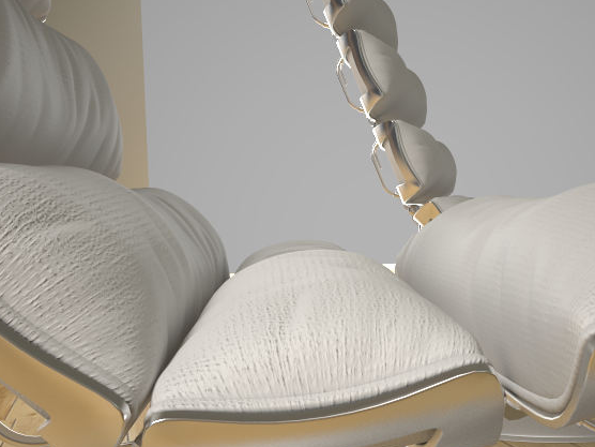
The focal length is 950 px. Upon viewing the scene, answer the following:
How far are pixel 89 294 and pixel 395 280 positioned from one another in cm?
13

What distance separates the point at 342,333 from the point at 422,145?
1.21 m

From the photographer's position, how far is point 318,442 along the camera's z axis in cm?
33

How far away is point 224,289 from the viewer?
1.41ft

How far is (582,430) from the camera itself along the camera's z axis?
146cm

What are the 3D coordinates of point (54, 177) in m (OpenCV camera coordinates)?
(-0.10, -0.02, 0.39)

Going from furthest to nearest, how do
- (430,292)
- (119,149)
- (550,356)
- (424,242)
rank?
(119,149) → (424,242) → (430,292) → (550,356)

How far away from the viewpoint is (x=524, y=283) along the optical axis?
42cm

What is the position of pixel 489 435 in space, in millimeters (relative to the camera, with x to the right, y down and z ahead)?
(72, 80, 353)

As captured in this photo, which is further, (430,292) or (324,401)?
(430,292)

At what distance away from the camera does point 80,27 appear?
687 cm

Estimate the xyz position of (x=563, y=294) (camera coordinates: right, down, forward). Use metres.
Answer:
(0.10, 0.03, 0.36)

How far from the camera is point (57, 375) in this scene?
1.04ft

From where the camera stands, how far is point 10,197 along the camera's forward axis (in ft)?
1.12

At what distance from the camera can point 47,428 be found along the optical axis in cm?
34

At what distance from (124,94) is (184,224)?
21.3 feet

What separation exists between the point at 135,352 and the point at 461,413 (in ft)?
0.38

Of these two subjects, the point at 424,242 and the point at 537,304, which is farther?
the point at 424,242

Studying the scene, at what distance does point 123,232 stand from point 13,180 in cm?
5

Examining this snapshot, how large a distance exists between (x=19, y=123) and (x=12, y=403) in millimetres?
1731

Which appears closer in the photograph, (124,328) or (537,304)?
(124,328)

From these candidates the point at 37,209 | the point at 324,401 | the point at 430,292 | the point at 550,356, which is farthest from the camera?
the point at 430,292

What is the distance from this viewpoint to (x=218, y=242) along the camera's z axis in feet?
2.38
